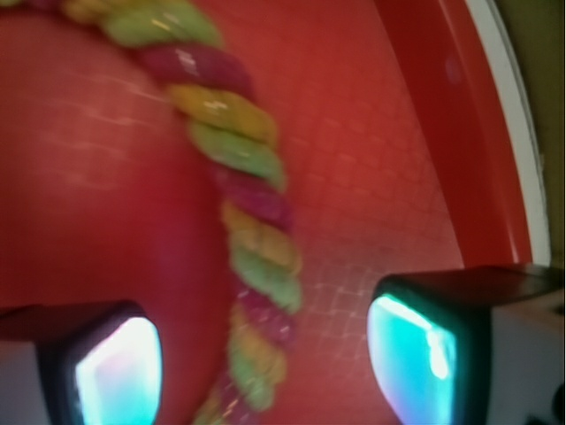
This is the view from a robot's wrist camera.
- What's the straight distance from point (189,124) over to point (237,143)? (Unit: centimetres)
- 1.7 cm
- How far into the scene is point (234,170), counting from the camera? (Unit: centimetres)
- 6.6 cm
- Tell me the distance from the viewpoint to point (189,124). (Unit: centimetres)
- 7.2 cm
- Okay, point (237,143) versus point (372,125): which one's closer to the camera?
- point (237,143)
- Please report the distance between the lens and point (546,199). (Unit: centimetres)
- 12.2 cm
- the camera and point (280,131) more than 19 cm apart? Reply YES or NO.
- NO
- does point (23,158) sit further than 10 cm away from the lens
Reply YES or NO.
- NO
